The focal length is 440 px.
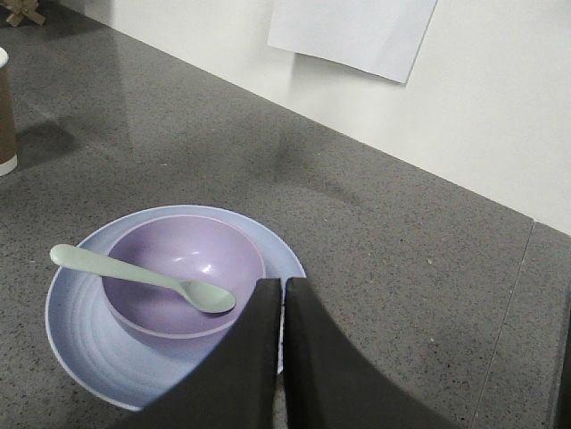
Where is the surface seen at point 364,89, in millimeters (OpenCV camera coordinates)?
(112, -163, 659)

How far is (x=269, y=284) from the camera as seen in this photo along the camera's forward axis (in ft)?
0.367

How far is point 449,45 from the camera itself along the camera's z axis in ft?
1.865

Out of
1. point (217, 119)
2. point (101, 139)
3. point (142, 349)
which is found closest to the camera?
point (142, 349)

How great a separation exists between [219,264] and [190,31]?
528 mm

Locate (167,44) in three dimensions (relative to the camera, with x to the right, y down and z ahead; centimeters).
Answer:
(-22.9, -29.5, 84.4)

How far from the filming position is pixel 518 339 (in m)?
0.445

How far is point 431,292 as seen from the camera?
474mm

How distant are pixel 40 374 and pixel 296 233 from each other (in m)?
0.280

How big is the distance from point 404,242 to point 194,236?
0.251 m

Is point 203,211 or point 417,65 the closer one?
point 203,211

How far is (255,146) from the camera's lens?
2.127 ft

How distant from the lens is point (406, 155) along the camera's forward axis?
672 millimetres

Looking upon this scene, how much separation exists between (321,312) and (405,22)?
55.9cm

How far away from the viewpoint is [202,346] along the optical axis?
0.341 meters

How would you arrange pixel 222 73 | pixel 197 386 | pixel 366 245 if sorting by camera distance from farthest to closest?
pixel 222 73 → pixel 366 245 → pixel 197 386

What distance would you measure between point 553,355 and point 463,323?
0.285 feet

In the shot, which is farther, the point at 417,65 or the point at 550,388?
the point at 417,65

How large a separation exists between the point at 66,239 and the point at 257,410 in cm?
44.8

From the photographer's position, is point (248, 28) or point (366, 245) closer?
point (366, 245)

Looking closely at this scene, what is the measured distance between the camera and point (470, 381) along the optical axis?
39.8 centimetres

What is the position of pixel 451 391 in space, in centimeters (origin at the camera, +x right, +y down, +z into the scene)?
(13.9, 16.4, 38.7)

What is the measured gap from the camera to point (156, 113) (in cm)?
67.5
